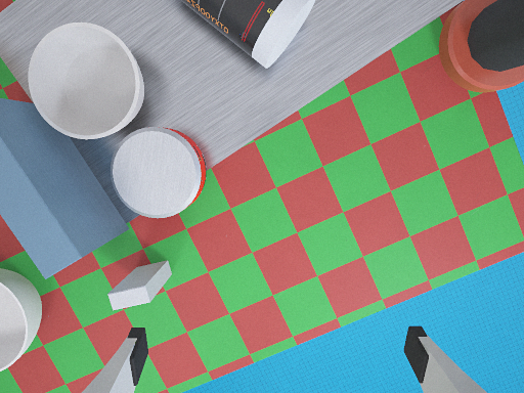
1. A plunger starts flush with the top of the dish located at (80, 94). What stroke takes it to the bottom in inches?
1.4 inches
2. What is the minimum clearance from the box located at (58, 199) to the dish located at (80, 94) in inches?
0.4 inches
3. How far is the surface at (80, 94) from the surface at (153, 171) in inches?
4.3 inches
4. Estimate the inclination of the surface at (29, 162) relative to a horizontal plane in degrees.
90 degrees
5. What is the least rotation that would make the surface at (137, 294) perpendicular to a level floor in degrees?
89 degrees
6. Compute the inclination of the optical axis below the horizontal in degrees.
81 degrees
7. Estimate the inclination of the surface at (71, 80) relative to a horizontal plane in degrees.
2 degrees
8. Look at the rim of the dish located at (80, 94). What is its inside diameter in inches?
3.6 inches
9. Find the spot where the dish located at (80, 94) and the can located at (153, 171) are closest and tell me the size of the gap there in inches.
0.3 inches
